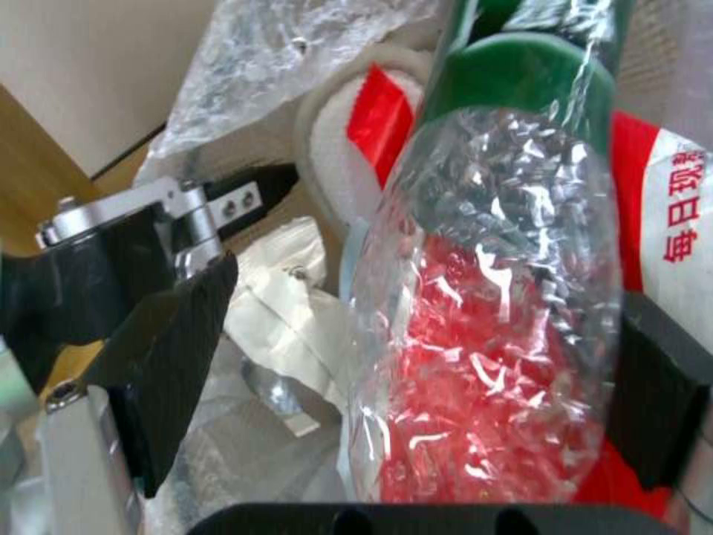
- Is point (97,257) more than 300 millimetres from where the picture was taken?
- No.
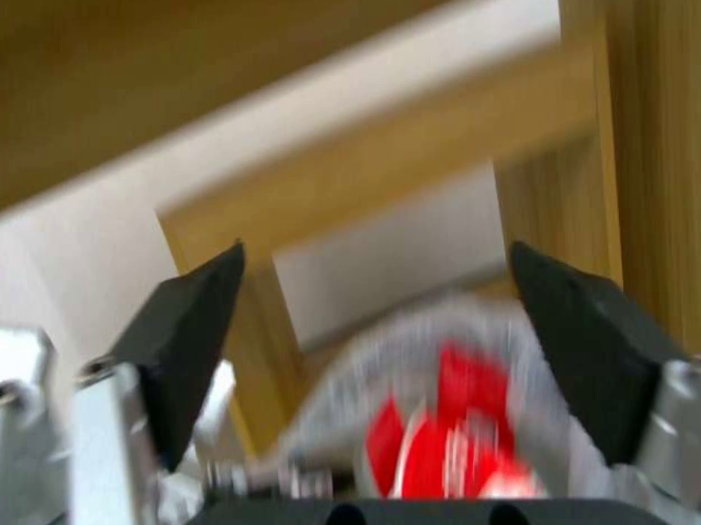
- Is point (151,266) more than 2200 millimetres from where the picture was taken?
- No.
